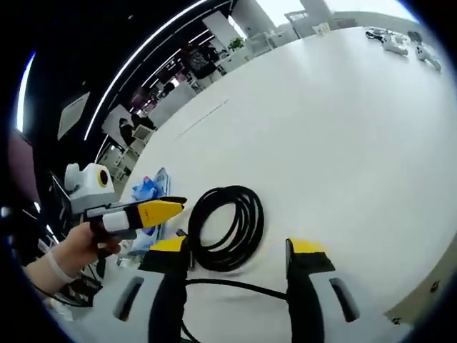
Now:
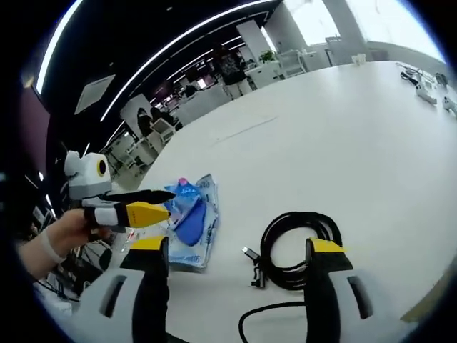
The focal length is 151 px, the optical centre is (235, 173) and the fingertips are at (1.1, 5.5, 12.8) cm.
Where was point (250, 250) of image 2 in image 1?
[180, 230]
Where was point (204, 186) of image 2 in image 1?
[160, 180]
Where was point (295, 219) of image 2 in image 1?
[220, 195]
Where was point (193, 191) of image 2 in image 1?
[152, 186]
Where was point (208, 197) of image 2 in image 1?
[163, 189]
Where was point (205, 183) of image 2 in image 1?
[161, 176]
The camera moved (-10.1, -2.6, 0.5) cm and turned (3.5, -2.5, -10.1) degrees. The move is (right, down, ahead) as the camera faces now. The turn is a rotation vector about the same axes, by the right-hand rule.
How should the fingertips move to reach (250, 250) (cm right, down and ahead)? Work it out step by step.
In image 1: (180, 230)
Lens distortion: too large to triangulate
Estimated depth: about 18.0 cm
Right of the camera: about 1.9 cm
Down from the camera: about 10.2 cm
From the fingertips = (right, down, depth) - fingertips = (1.9, 10.2, 18.0) - (1.1, 5.5, 12.8) = (0.8, 4.7, 5.2) cm
Between the fingers? no
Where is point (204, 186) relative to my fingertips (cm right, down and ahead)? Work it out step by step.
In image 1: (160, 180)
Lens distortion: too large to triangulate
Estimated depth: about 34.7 cm
Right of the camera: about -7.3 cm
Down from the camera: about 3.1 cm
From the fingertips = (right, down, depth) - fingertips = (-7.3, 3.1, 34.7) - (1.1, 5.5, 12.8) = (-8.4, -2.4, 21.9) cm
Between the fingers? no
